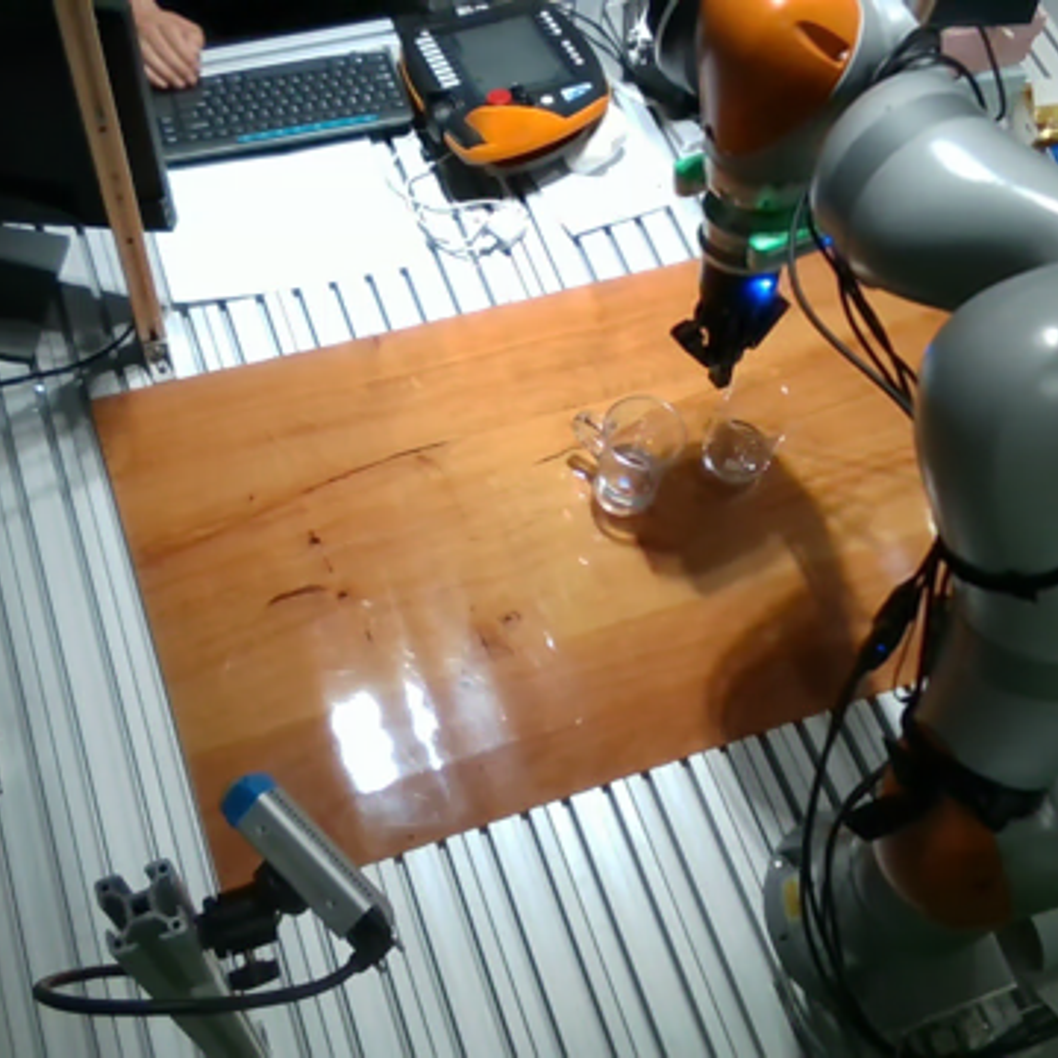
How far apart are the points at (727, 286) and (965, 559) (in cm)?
43.8
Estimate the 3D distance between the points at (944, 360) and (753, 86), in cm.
34.5
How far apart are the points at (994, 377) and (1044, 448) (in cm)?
5.0
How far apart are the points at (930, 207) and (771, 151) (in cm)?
23.7
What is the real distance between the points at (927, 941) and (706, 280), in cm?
60.3
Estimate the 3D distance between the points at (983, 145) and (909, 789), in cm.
44.8
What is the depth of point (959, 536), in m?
0.85
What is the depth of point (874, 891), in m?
1.00
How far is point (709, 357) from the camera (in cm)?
129.2
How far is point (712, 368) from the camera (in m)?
1.32
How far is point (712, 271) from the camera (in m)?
1.22
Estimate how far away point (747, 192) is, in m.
1.13
